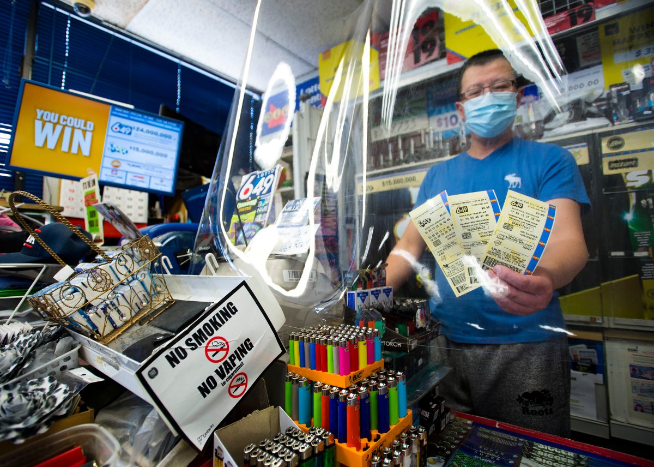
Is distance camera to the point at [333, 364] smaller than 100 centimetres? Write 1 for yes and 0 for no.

1

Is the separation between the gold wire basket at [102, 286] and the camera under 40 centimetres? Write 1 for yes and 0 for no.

0

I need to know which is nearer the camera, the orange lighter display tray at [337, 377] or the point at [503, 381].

the orange lighter display tray at [337, 377]

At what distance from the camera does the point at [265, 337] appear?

53.6 centimetres

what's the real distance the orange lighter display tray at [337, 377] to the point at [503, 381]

51.7 centimetres

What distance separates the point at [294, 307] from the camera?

72.5 centimetres

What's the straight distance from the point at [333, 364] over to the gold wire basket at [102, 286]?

37.1 centimetres

